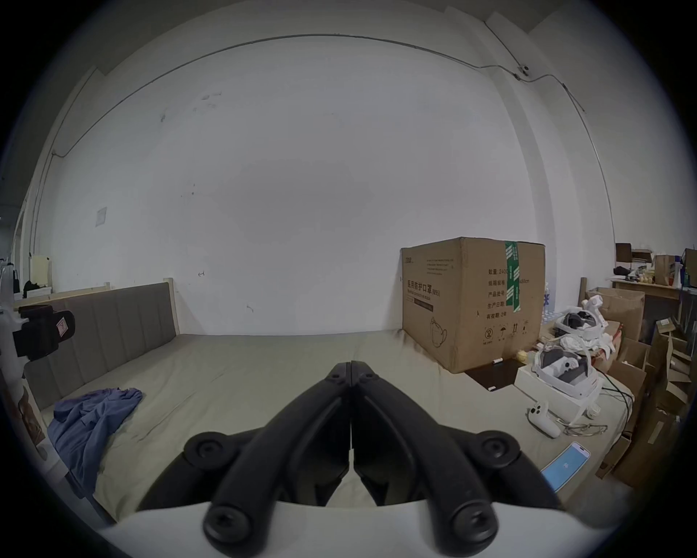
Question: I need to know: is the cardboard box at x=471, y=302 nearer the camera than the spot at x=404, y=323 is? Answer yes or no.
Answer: yes

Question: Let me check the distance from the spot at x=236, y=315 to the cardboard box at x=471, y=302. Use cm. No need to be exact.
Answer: 124 centimetres

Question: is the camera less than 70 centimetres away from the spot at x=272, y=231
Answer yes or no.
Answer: no

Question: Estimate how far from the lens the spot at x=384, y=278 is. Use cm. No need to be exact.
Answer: The camera is 124 centimetres from the spot at x=384, y=278.

